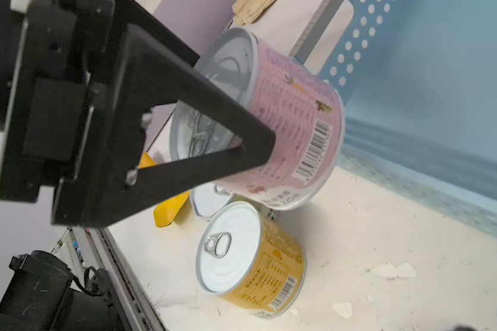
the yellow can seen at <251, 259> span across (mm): 94
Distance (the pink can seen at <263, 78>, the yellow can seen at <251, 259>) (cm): 17.6
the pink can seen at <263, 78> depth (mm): 179
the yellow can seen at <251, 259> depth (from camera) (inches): 12.2
